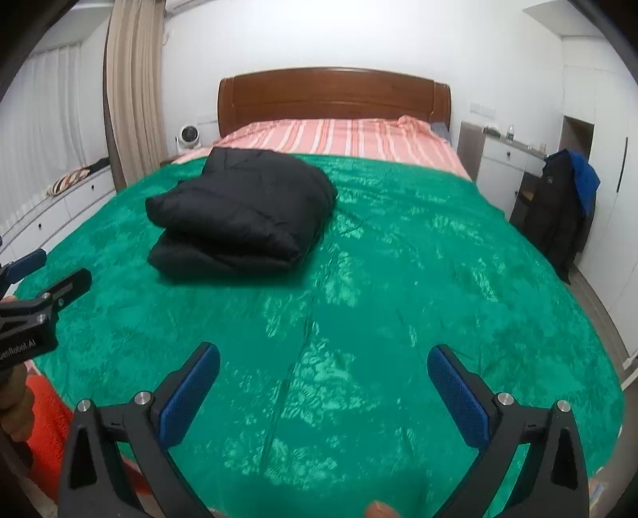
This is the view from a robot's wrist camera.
What depth would a depth sensor at the camera report for the point at (519, 184)?
A) 130 cm
B) 69 cm
A
For the point at (188, 370) and the point at (496, 377), whose distance to the camera is larger?
A) the point at (188, 370)
B) the point at (496, 377)
B
Give me the range from the camera to the point at (195, 236).
A) 36 cm
B) 14 cm
C) 22 cm
D) 58 cm
A
Which is nearer in depth, the point at (439, 139) or the point at (304, 208)?
A) the point at (439, 139)
B) the point at (304, 208)
B
What's the as-the-crow-flies distance from the point at (519, 184) to the point at (304, 208)?
A) 274 cm
B) 79 cm
C) 181 cm
D) 119 cm
C
Compute the depth of the point at (464, 141) in camera coordinates.
A) 264 cm
B) 82 cm
C) 475 cm
D) 147 cm
D
Kindly provide the distance between the point at (496, 377) and the point at (439, 139).
A) 644 cm
B) 169 cm
C) 87 cm
D) 330 cm
B
